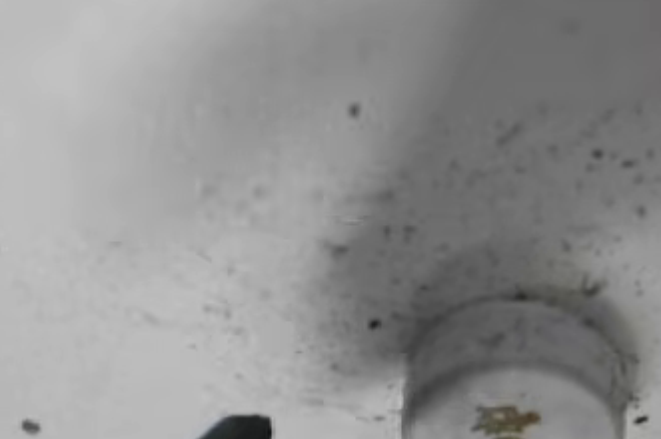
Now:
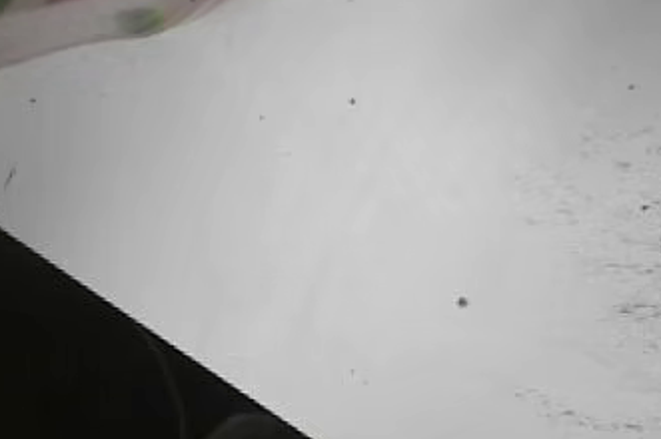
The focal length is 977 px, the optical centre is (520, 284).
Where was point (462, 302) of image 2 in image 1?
[30, 426]
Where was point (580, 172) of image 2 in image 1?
[247, 251]
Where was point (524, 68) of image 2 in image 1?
[114, 39]
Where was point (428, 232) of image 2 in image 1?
out of view
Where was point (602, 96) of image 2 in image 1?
[289, 121]
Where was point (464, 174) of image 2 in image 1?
[5, 223]
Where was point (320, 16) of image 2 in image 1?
out of view
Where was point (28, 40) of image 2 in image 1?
out of view
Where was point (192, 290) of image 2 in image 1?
out of view
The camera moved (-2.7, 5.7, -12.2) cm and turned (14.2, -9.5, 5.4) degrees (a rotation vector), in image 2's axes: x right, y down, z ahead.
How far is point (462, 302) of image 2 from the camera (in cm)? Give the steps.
Match in image 1: (30, 426)
Lens distortion: small
Without the rotation = (30, 426) rotated by (-14.2, 9.5, -5.4) degrees = (218, 709)
Parallax in y = 709 - 302 = 407 px
Pixels from centre = 709 - 284 = 425 px
Depth = (focal length · move down - pixels from centre · move ahead) / parallax = (977 · 5.7 - 425 · (-12.2)) / 407 = (5568.9 - (-5185)) / 407 = 10753.9 / 407 = 26.4 cm
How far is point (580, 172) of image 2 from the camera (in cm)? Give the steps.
Match in image 1: (247, 251)
Lens distortion: small
Without the rotation = (247, 251) rotated by (-14.2, 9.5, -5.4) degrees = (421, 512)
Parallax in y = 512 - 172 = 340 px
Pixels from centre = 512 - 284 = 228 px
Depth = (focal length · move down - pixels from centre · move ahead) / parallax = (977 · 5.7 - 228 · (-12.2)) / 340 = (5568.9 - (-2781.6)) / 340 = 8350.5 / 340 = 24.6 cm
